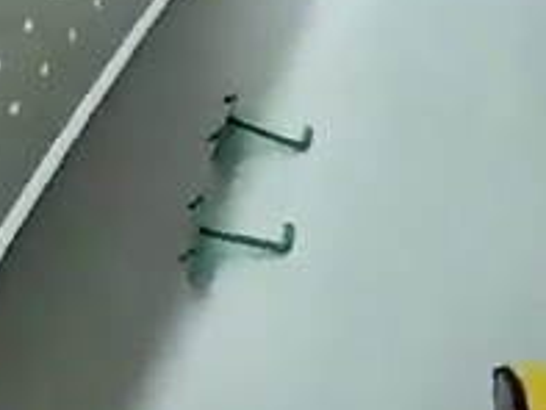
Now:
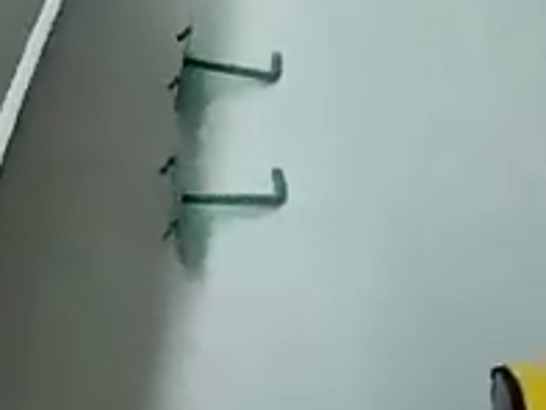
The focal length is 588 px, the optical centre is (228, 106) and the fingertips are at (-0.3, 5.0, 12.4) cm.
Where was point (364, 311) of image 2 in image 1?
[346, 351]
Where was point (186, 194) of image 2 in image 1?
[204, 229]
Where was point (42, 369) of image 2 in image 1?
[42, 361]
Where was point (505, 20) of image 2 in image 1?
[522, 128]
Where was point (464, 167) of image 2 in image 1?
[460, 245]
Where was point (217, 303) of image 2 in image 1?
[218, 324]
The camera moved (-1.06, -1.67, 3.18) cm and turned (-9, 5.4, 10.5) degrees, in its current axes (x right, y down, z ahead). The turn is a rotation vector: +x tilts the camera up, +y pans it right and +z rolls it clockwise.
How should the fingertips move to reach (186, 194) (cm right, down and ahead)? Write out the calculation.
Same point in image 1: (204, 229)
Lens distortion: small
Without the rotation = (204, 229) rotated by (9, -5.4, -10.5) degrees = (164, 143)
Disparity in y = 143 - 194 = -51 px
Pixels from centre = 143 - 106 = 37 px
Depth = (focal length · move down - pixels from centre · move ahead) / disparity = (588 · (-1.67) - 37 · 3.18) / (-51) = (-981.96 - 117.66) / (-51) = -1099.62 / (-51) = 21.6 cm
Right of the camera = (x - centre x) · depth / focal length = (186 - 228) · 21.6 / 588 = -1.5 cm
Down from the camera = (y - centre y) · depth / focal length = (194 - 106) · 21.6 / 588 = 3.2 cm
Offset = (right, down, depth) - fingertips = (-1.5, 3.2, 21.6) - (-0.3, 5.0, 12.4) = (-1.2, -1.8, 9.2) cm
Between the fingers? no
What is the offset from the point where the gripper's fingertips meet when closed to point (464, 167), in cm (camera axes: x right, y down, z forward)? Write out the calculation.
Same point in image 1: (460, 245)
Lens distortion: too large to triangulate
Estimated depth ≈ 21.8 cm
Right of the camera ≈ 9.3 cm
Down from the camera ≈ 2.4 cm
Offset = (right, down, depth) - fingertips = (9.3, 2.4, 21.8) - (-0.3, 5.0, 12.4) = (9.6, -2.6, 9.4) cm
Between the fingers? no
